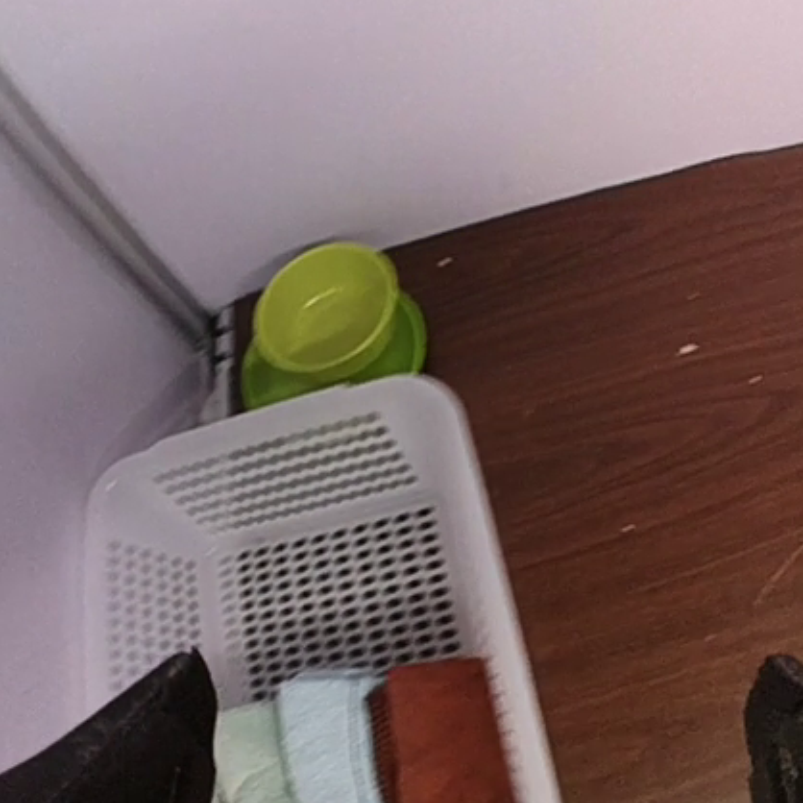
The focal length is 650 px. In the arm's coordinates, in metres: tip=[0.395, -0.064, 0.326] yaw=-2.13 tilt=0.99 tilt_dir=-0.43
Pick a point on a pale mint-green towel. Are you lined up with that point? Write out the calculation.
Pale mint-green towel: at (250, 780)
Spot straight below the gripper: (575, 716)
Offset right in the picture ≈ -0.185 m
Offset up in the picture ≈ -0.049 m
Picture right, in the arm's axes = (cos(yaw), sin(yaw)) = (cos(-2.13), sin(-2.13)) = (-0.531, -0.848)
Picture up, in the arm's axes = (-sin(yaw), cos(yaw)) = (0.848, -0.531)
Move = offset right × picture right + offset up × picture up = -0.185 × (-0.531, -0.848) + (-0.049) × (0.848, -0.531) = (0.057, 0.183) m
Goal = tip + move = (0.395, -0.064) + (0.057, 0.183) = (0.452, 0.119) m
Length of the move = √(0.057² + 0.183²) = 0.192 m
Lined up (within 0.02 m)? 0.192 ≥ 0.02, so no
